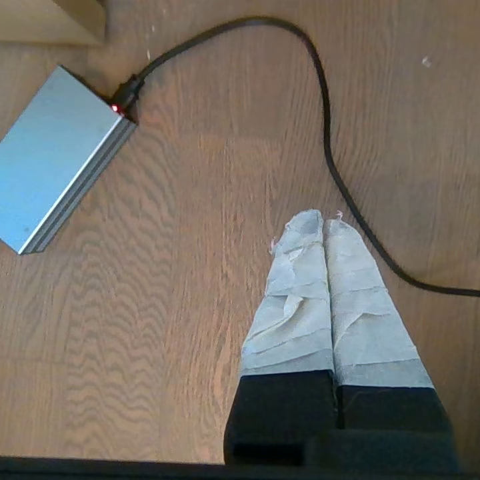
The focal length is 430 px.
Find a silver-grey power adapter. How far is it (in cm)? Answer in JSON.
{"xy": [45, 160], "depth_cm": 52.7}
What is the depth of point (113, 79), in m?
0.573
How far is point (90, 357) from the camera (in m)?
0.600
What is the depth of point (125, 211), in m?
0.583
